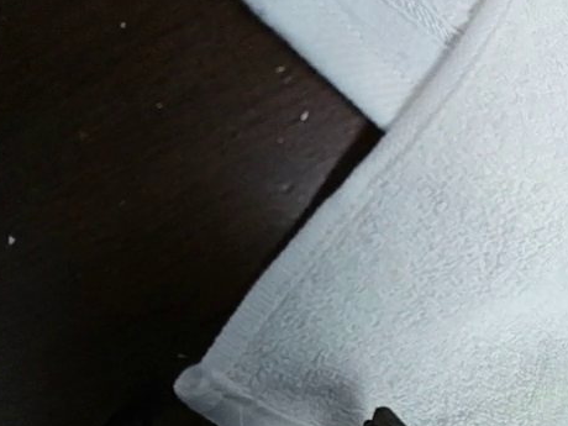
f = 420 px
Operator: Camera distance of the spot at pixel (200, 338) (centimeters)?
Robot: 8.8 cm.
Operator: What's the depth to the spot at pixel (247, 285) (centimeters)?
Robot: 8.7 cm.
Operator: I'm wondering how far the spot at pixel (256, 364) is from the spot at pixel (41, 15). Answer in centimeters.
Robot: 8.8 cm.
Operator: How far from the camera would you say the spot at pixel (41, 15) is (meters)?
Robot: 0.065 m.
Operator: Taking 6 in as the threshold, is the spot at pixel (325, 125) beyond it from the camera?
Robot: No.
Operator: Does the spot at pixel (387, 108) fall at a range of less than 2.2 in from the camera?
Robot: No.
